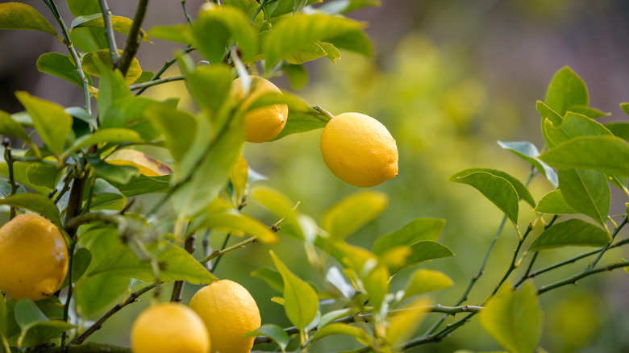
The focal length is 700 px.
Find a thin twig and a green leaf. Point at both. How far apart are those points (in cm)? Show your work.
Thin twig: pixel (155, 82), depth ≈ 58.9 cm
Green leaf: pixel (144, 272), depth ≈ 55.2 cm
Offset across the image ≈ 15.4 cm
Depth offset = 58.9 − 55.2 = 3.7 cm
Straight-line distance = √(offset across the image² + depth offset²) = √(15.4² + 3.7²) = 15.8 cm
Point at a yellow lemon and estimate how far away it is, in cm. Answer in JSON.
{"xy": [359, 150], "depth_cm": 61.2}
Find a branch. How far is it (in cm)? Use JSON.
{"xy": [368, 317], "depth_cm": 59.0}
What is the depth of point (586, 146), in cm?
53.3
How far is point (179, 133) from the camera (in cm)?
46.6
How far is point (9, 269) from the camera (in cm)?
54.5
